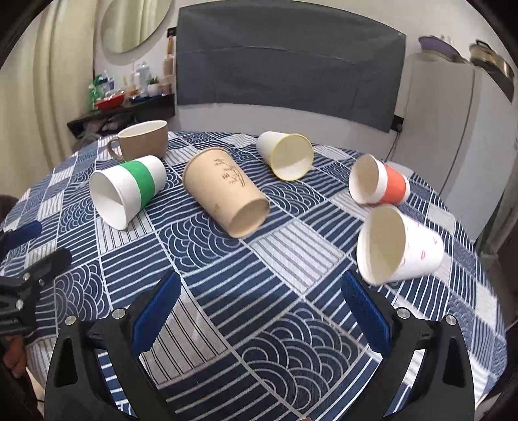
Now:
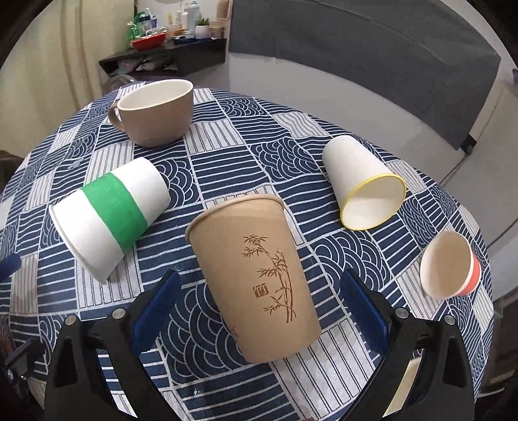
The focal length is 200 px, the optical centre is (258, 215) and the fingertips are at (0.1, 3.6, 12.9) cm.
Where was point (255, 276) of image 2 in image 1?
[221, 171]
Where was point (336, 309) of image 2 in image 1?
[285, 216]
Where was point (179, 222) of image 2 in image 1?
[172, 194]
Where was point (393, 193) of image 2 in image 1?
[306, 152]
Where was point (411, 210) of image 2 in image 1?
[335, 168]
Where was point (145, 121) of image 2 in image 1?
[139, 144]
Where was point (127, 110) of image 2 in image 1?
[125, 137]
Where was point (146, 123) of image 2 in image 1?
[140, 146]
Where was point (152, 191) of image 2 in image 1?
[158, 170]
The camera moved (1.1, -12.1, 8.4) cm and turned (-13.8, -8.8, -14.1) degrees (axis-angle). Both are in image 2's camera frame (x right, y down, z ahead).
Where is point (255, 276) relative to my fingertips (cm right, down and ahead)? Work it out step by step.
In image 1: (221, 171)
Lens distortion: small
Without the rotation = (221, 171) rotated by (13.8, 8.8, 14.1) degrees = (269, 113)
Disparity in y = 113 - 276 = -163 px
Pixels from centre = 113 - 215 = -102 px
Depth = (focal length * move down - pixels from centre * move ahead) / disparity = (200 * (-12.1) - (-102) * 8.4) / (-163) = (-2420 - (-856.8)) / (-163) = -1563.2 / (-163) = 9.6 cm
Right of the camera = (x - centre x) * depth / focal length = (255 - 258) * 9.6 / 200 = -0.1 cm
Down from the camera = (y - centre y) * depth / focal length = (276 - 215) * 9.6 / 200 = 2.9 cm
Offset = (right, down, depth) - fingertips = (-0.1, 2.9, 9.6) - (0.1, 3.6, 12.9) = (-0.2, -0.7, -3.3) cm
Is that point where the fingertips would close? maybe
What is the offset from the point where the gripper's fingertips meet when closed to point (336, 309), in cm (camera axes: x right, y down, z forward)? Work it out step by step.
In image 1: (285, 216)
Lens distortion: too large to triangulate
Depth by eye: about 14.2 cm
Right of the camera: about 6.4 cm
Down from the camera: about 7.7 cm
Offset = (right, down, depth) - fingertips = (6.4, 7.7, 14.2) - (0.1, 3.6, 12.9) = (6.3, 4.1, 1.3) cm
Is that point where the fingertips would close? no
